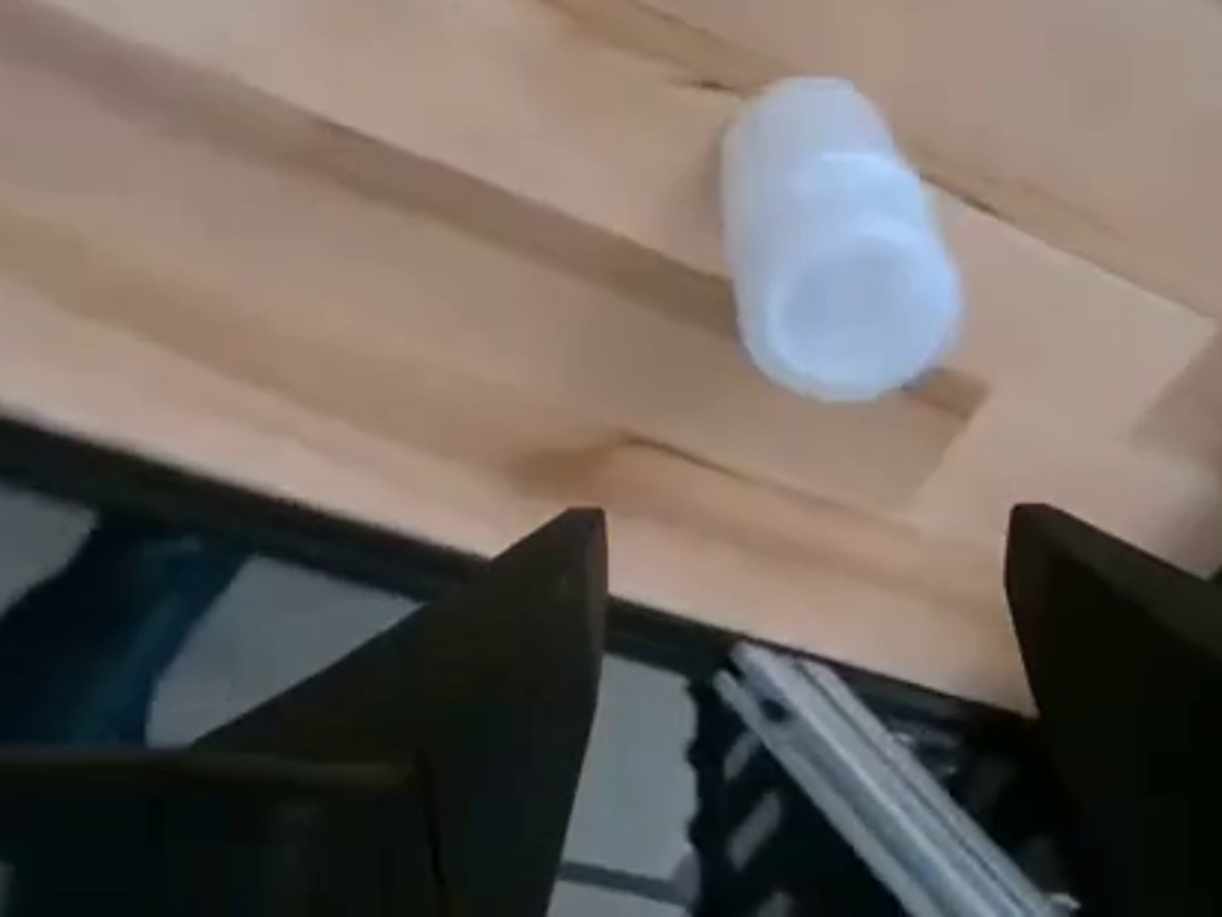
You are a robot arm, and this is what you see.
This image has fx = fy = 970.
The white cap at <840, 256> has a depth from the camera of 12.8 cm.
Measured across, the white cap at <840, 256> comes to 2.9 cm.
